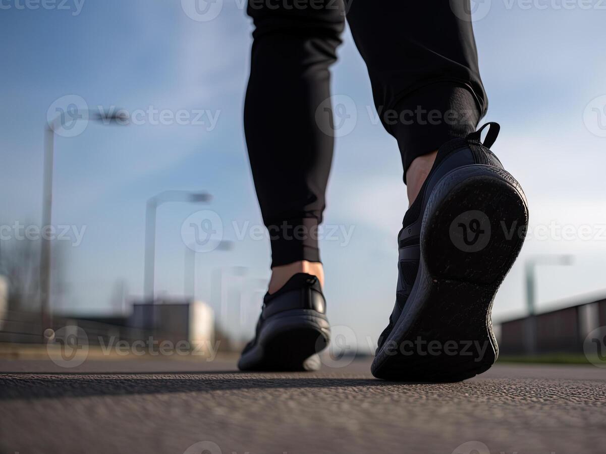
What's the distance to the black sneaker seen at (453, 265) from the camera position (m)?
Estimated at 0.829 m.
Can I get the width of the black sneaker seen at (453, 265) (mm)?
Around 96 mm, I'd say.
